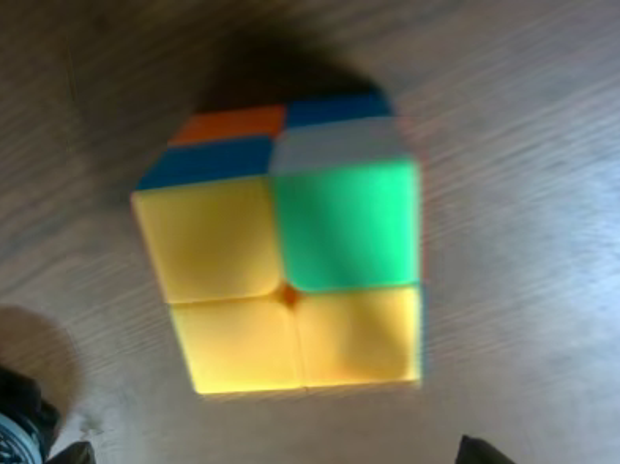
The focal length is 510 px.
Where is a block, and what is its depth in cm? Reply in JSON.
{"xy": [360, 325], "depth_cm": 9.8}
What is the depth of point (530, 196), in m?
0.136
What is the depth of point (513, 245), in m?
0.144
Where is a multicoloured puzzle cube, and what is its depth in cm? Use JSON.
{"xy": [276, 196], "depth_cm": 8.7}
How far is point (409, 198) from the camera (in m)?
0.085
